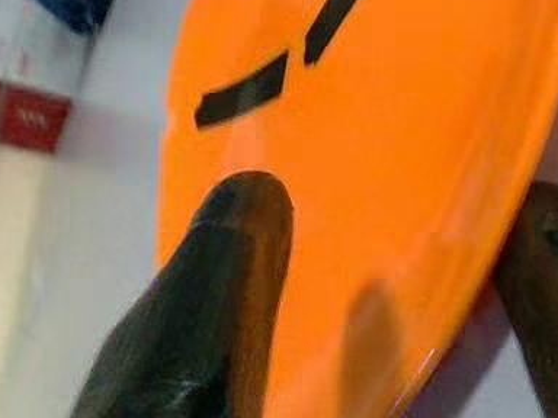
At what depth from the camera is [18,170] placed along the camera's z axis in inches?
35.82

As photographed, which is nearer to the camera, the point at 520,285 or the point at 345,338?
the point at 520,285

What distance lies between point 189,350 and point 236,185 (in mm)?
35

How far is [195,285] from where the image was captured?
70mm

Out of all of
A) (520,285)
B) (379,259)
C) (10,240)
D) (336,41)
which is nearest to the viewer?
(520,285)

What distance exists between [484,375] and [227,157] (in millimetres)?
155

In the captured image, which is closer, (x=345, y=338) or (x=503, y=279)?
(x=503, y=279)

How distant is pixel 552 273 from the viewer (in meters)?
0.074

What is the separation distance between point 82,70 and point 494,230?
0.852 m

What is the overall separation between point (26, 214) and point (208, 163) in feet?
2.430

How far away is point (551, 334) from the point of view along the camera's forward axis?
0.245 ft

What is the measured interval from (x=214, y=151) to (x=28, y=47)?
0.707 m

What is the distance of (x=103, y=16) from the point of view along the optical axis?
0.795 meters

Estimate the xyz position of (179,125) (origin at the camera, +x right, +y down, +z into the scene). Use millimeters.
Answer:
(-44, -38, 269)

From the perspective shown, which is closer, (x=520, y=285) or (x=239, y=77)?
(x=520, y=285)

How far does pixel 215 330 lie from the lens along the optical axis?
6.5cm

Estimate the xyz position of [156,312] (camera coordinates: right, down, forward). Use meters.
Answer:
(-0.013, 0.011, 0.068)

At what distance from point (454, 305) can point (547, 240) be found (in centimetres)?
2.1

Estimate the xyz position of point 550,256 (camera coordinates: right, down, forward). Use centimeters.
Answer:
(3.6, 0.6, 7.6)

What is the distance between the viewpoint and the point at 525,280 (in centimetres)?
8.2

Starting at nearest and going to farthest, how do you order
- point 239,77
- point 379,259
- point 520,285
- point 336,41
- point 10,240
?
point 520,285
point 379,259
point 336,41
point 239,77
point 10,240

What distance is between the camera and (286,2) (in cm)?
22.4

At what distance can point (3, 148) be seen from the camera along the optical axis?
2.984ft
